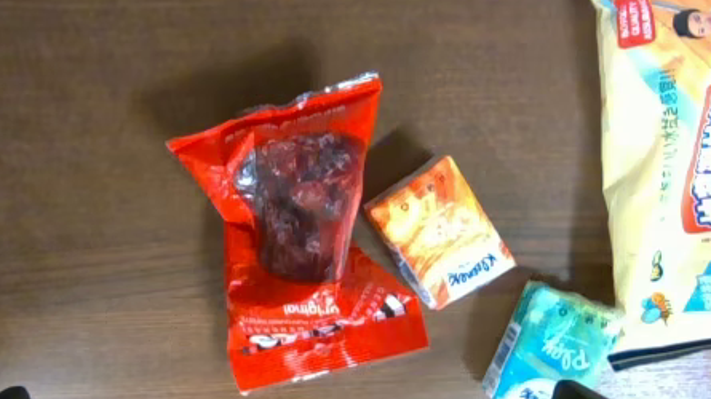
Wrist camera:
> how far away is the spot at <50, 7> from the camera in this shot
Around 27.6 cm.
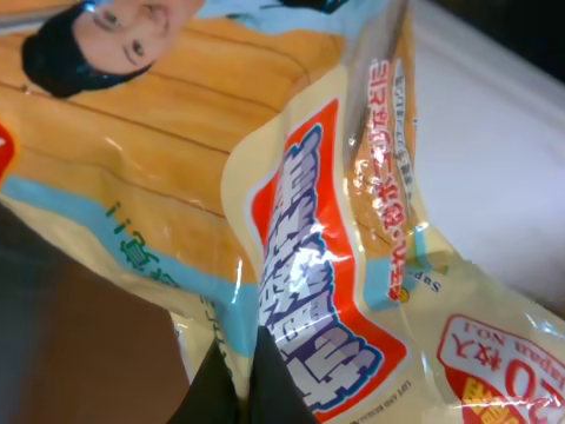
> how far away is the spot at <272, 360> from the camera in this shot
Around 7.4 cm.
